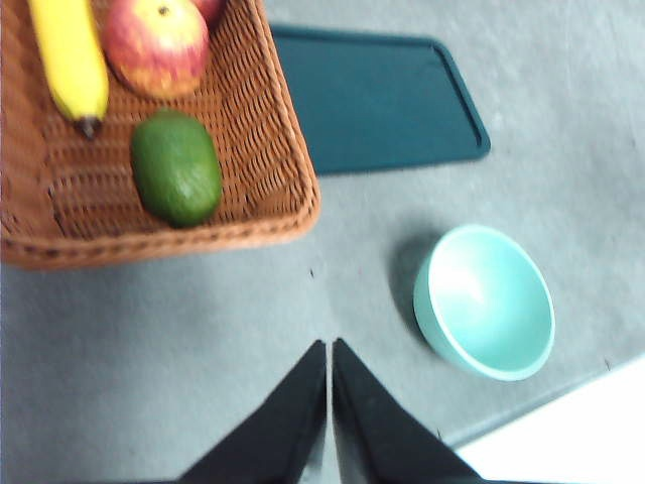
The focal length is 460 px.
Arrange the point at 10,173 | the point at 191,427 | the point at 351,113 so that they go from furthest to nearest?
the point at 351,113 > the point at 191,427 > the point at 10,173

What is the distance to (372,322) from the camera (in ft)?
1.213

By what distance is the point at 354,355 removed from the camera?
0.360 ft

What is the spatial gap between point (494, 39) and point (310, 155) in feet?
1.183

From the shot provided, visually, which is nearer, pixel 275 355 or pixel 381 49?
pixel 275 355

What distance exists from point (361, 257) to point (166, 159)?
17.7 cm

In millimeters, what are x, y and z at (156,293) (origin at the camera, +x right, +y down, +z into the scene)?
(-117, 35, 310)

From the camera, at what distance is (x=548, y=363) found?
1.412 feet

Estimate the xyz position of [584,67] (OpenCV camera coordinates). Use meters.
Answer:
(0.374, -0.259, 0.678)

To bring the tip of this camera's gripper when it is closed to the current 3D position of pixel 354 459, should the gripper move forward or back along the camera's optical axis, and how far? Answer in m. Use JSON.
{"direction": "back", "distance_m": 0.039}

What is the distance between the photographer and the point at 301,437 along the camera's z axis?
80 mm

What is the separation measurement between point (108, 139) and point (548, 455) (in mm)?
437

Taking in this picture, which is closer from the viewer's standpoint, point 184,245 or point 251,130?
point 184,245

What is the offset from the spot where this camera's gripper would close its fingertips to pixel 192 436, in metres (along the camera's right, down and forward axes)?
(-0.086, 0.091, 0.163)

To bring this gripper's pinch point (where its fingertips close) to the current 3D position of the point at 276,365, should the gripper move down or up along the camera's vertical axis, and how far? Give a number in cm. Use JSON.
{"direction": "down", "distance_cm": 5.7}

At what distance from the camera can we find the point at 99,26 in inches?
13.41

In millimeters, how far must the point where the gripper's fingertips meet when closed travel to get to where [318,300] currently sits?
235

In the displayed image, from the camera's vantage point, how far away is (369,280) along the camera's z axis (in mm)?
383

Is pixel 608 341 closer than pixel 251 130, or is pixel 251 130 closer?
pixel 251 130

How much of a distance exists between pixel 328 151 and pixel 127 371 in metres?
0.242

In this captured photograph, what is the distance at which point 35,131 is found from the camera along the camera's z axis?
302 millimetres

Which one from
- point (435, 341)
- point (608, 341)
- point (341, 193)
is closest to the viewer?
point (435, 341)

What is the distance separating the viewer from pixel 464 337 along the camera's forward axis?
398mm

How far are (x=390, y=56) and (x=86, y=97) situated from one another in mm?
326

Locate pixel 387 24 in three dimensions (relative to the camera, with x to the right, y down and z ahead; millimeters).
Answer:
(65, -248, 524)

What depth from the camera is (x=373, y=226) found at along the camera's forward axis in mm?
407

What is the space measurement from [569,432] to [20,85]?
0.510 m
